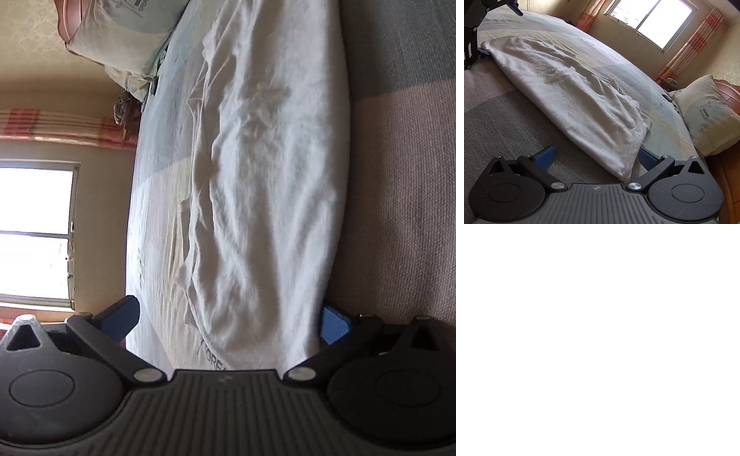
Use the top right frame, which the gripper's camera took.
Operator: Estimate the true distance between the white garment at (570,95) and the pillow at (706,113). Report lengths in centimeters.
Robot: approx. 69.2 cm
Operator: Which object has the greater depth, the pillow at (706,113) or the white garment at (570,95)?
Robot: the pillow
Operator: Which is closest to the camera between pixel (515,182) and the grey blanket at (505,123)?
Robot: pixel (515,182)
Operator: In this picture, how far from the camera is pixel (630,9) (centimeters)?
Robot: approx. 195.4 cm
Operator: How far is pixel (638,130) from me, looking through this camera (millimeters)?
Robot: approx. 240 mm
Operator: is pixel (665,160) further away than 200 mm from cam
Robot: no
